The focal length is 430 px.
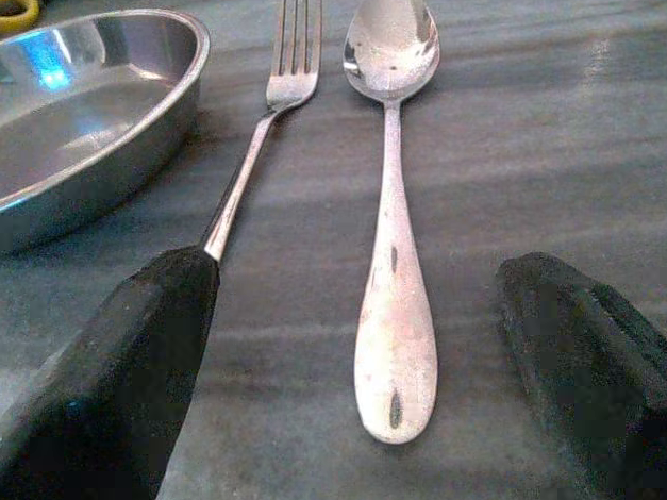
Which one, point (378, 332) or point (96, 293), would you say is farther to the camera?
point (96, 293)

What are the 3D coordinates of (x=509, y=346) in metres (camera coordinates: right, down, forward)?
(0.041, 0.022, 0.098)

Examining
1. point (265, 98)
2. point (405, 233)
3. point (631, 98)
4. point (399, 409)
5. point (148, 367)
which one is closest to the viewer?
point (148, 367)

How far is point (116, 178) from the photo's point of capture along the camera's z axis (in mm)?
143

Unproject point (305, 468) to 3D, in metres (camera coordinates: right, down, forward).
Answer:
(-0.006, 0.046, 0.089)

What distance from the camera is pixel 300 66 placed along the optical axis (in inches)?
7.87

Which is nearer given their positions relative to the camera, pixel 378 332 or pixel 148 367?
pixel 148 367

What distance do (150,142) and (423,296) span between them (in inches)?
4.11

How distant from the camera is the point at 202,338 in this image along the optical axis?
8.8 centimetres

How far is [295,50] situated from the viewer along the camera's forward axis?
0.699ft

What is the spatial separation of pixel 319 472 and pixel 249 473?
0.015 meters

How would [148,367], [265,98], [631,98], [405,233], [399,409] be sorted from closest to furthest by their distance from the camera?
1. [148,367]
2. [399,409]
3. [405,233]
4. [631,98]
5. [265,98]

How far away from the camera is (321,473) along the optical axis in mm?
88

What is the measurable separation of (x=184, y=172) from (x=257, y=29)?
0.417 feet

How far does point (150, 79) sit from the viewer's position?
20.6 cm

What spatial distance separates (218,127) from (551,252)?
5.47 inches

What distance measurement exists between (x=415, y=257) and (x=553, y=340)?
0.045 meters

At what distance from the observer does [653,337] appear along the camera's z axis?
0.208 ft

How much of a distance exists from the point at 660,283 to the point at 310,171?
0.107 m

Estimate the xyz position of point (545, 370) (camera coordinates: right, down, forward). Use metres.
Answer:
(0.041, 0.023, 0.081)

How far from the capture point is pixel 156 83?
0.203 m

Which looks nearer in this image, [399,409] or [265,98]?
[399,409]

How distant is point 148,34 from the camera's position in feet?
0.672
